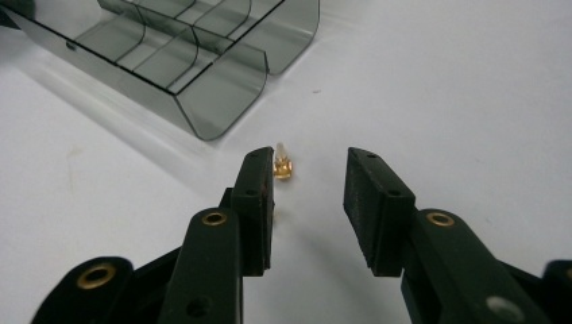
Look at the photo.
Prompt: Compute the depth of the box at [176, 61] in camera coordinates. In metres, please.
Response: 0.207

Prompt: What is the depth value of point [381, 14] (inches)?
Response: 8.6

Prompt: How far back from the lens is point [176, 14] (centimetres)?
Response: 24.2

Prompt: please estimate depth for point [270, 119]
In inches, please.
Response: 6.9

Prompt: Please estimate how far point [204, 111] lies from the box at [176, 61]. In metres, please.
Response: 0.084

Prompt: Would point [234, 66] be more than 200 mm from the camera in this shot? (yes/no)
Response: No.

